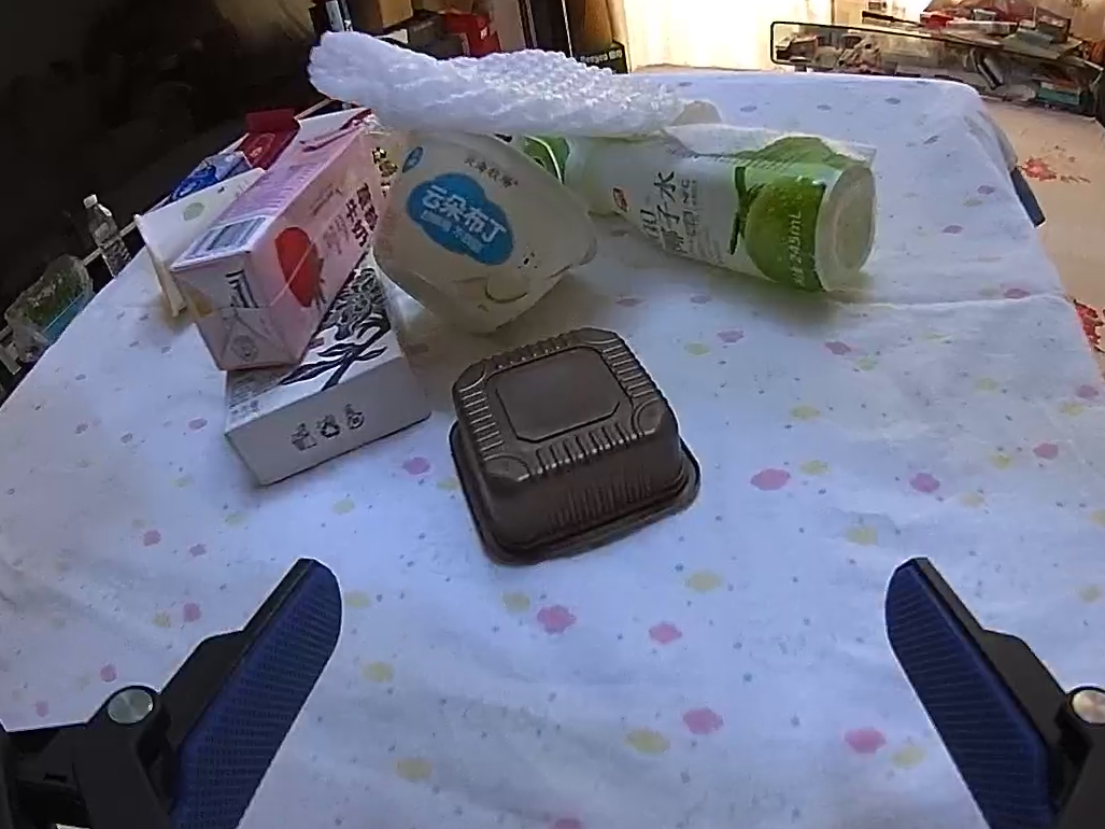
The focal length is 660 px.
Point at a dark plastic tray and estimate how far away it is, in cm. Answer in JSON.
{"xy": [565, 437], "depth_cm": 18.4}
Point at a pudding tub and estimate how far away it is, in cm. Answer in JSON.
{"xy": [482, 230], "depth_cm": 22.4}
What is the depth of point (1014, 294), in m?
0.243
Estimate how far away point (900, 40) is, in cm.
207.1
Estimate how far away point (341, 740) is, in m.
0.147
